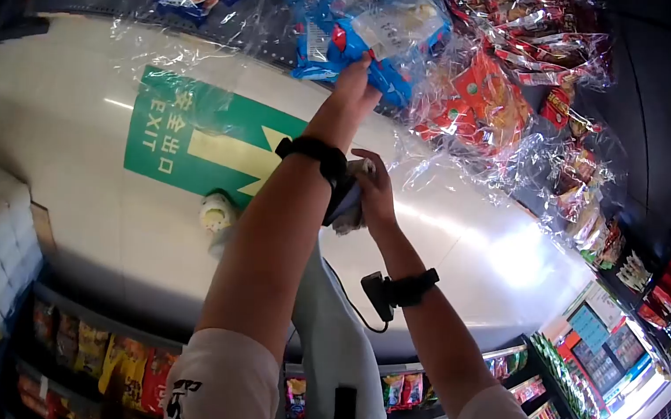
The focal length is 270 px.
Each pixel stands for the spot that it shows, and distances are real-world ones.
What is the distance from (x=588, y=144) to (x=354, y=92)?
0.911 meters

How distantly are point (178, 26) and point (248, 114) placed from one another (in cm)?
30.8

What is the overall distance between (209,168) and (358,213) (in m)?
0.498

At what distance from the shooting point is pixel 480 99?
0.420 meters

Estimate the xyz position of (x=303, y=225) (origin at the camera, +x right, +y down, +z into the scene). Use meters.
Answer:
(-0.029, 0.015, 0.249)

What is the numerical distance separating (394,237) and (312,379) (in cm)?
27.9

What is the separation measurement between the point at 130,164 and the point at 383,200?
692mm

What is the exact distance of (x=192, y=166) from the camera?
657 millimetres

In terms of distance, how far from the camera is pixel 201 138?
1.983 feet

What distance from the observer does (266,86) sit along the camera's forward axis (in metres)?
0.558

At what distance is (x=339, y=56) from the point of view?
33.1cm

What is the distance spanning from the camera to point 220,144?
0.608 meters

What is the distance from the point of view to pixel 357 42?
32.6 cm

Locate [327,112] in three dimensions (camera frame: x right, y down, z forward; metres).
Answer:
(-0.009, -0.110, 0.292)

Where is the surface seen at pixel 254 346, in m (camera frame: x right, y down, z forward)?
(-0.054, 0.090, 0.157)

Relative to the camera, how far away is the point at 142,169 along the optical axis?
0.606 metres

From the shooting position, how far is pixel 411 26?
0.307 metres
